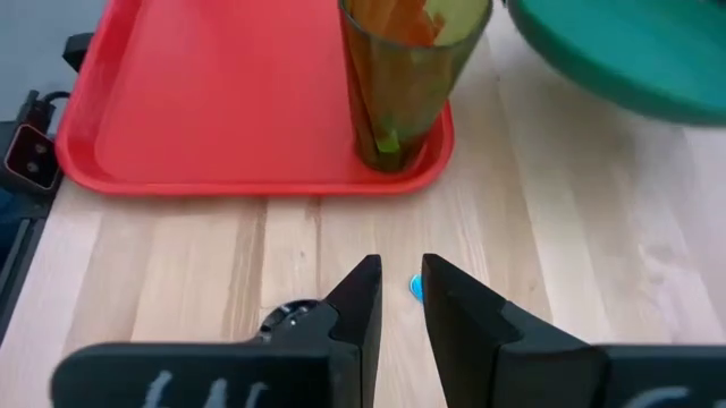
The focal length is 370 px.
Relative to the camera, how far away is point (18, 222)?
0.302m

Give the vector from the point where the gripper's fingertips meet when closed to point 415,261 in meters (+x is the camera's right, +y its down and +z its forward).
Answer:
(0.032, 0.027, 0.196)

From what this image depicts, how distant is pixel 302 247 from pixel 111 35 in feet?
1.003

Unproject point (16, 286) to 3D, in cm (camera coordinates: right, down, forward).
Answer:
(-26.8, 6.2, 28.1)

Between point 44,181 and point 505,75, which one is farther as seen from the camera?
point 505,75

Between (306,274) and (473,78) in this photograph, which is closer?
(306,274)

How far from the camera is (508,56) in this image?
40.7cm

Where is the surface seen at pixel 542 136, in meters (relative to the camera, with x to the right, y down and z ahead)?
(0.178, -0.069, 0.364)

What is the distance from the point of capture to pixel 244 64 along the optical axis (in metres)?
0.383

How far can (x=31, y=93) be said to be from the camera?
0.312 meters

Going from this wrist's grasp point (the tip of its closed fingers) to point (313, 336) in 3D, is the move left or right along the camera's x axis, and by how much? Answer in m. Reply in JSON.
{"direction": "left", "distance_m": 0.019}

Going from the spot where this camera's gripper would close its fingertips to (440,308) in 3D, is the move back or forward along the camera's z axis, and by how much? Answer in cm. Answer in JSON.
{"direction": "back", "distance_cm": 2.3}

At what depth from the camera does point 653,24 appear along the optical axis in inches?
13.18

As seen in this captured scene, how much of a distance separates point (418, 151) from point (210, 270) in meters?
0.198

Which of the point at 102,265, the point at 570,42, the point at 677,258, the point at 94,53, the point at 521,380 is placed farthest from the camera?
the point at 94,53

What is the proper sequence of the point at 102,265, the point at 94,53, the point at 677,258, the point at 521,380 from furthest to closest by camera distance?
the point at 94,53 → the point at 677,258 → the point at 102,265 → the point at 521,380

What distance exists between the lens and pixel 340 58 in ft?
1.285

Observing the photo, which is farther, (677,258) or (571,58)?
(677,258)

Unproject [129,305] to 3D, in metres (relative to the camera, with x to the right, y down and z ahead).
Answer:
(-0.179, 0.076, 0.279)

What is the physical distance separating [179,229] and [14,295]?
0.126 metres

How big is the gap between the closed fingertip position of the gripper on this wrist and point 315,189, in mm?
206

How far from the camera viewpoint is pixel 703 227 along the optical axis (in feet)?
1.088

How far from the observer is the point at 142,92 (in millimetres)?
362

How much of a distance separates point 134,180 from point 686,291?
48.2cm

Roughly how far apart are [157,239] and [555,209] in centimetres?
34.6

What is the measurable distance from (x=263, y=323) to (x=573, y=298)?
247 mm

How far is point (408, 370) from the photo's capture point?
270 mm
